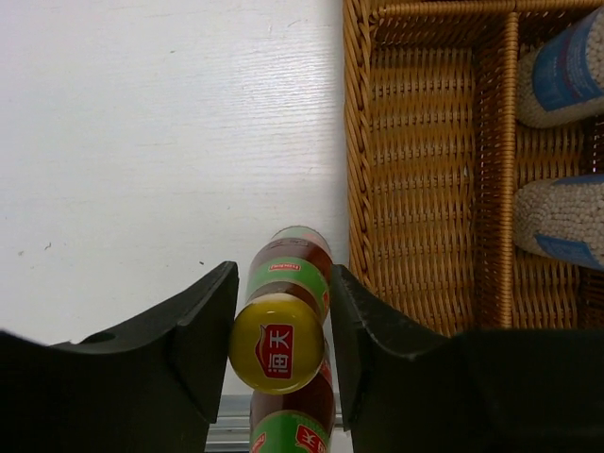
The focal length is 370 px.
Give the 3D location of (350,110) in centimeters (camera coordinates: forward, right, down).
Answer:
(23.8, 3.6, -7.7)

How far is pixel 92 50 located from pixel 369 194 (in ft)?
0.838

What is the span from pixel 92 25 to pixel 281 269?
278 mm

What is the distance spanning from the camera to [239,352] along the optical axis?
0.395ft

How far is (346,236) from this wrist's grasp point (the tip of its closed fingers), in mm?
165

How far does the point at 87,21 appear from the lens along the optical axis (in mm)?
300

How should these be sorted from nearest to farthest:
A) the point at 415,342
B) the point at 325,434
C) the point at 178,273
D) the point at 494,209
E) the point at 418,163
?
the point at 415,342 → the point at 325,434 → the point at 494,209 → the point at 418,163 → the point at 178,273

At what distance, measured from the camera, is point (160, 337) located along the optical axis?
74mm

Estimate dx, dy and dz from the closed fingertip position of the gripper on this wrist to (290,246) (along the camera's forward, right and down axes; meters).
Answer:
(0.055, 0.003, -0.008)

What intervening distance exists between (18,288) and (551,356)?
0.398 m

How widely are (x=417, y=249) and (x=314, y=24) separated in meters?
0.198

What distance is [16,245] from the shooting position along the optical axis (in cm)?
32.1

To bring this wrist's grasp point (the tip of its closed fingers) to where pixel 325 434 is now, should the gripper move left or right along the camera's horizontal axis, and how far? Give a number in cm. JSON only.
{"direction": "right", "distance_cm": 2.1}

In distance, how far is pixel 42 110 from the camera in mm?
308

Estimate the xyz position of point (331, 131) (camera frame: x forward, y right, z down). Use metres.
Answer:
(0.299, 0.030, -0.079)

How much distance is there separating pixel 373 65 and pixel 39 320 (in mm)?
358

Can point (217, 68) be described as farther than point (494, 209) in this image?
Yes

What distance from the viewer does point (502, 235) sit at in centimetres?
24.4

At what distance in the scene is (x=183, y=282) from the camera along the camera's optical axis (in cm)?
31.7

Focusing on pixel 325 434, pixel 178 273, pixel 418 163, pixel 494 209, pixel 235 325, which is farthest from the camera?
pixel 178 273

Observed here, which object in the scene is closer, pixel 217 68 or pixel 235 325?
pixel 235 325

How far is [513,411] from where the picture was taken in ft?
0.097

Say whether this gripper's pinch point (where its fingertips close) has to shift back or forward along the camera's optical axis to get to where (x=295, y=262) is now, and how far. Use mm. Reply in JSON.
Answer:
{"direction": "forward", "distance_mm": 27}

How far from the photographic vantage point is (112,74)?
303 mm

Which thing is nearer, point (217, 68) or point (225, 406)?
point (217, 68)

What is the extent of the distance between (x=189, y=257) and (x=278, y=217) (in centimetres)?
8.4

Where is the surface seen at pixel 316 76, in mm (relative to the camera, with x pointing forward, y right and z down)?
(296, 17, -123)
